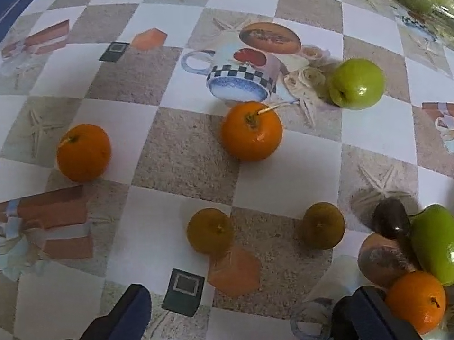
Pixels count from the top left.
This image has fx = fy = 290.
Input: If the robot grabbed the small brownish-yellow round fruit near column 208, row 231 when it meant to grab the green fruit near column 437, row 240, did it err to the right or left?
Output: left
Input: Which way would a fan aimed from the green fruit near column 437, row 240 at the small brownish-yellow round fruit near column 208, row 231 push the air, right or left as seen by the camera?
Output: left
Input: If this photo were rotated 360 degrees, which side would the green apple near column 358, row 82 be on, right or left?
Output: right
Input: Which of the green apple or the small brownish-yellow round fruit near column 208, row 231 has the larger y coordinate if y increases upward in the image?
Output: the green apple
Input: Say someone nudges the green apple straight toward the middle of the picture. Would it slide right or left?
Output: left
